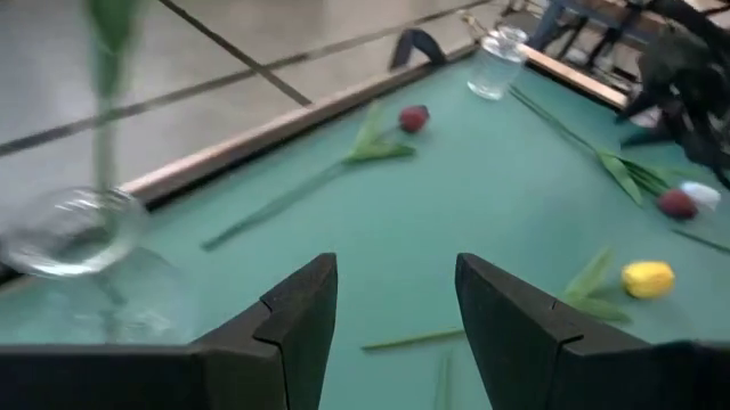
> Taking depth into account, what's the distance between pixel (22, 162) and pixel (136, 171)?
About 394mm
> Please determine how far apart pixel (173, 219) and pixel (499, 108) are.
About 488mm
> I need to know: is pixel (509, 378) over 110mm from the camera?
No
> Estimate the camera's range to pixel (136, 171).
About 1470mm
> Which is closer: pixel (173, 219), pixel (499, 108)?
Pixel (173, 219)
